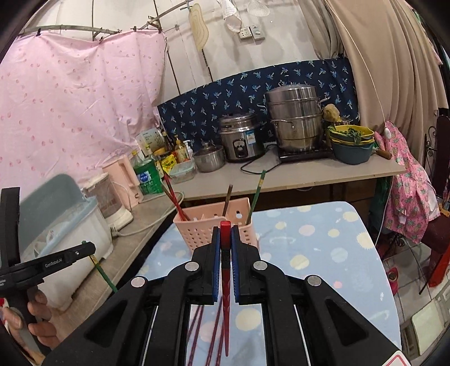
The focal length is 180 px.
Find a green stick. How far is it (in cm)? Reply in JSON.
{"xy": [263, 174], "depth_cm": 38.8}
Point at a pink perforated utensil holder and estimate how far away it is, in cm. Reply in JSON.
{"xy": [196, 231], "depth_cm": 40.8}
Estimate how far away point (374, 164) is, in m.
0.583
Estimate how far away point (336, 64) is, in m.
0.734
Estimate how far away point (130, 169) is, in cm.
70.7
